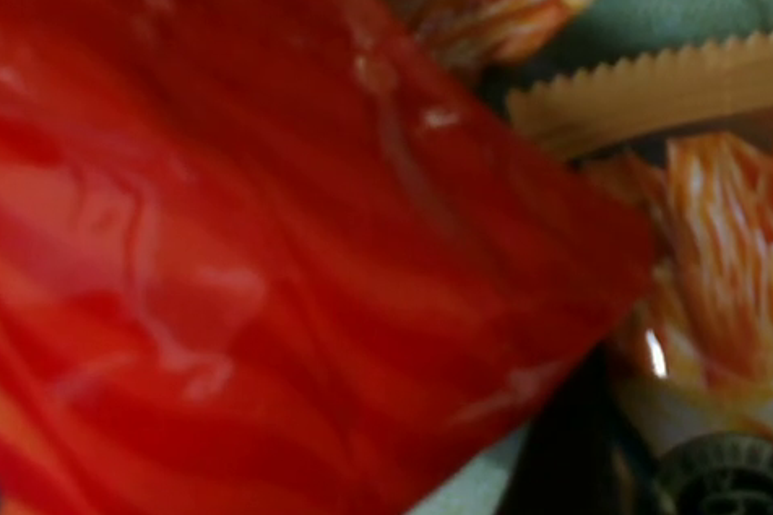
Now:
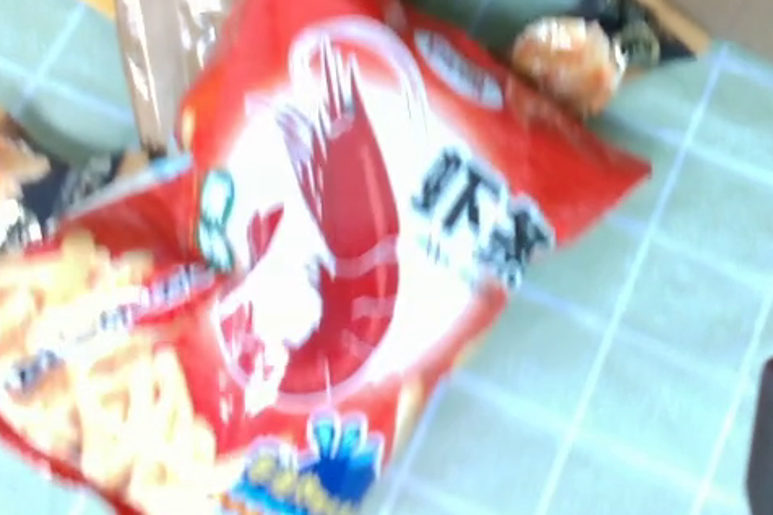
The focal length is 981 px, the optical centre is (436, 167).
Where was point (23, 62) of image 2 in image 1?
out of view
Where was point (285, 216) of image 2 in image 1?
out of view
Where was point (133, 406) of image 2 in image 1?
out of view
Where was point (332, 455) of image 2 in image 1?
out of view
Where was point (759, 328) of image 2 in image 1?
out of view
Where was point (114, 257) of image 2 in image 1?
out of view
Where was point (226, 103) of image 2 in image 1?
out of view
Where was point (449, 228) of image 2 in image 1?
out of view
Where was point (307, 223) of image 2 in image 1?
out of view
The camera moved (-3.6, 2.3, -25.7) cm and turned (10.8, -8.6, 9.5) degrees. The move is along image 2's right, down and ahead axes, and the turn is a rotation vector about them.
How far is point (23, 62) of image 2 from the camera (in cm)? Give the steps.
In image 1: out of view, so can't triangulate
Depth by eye ≈ 39.4 cm
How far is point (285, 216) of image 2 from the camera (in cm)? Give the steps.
In image 1: out of view, so can't triangulate
Depth by eye ≈ 28.5 cm
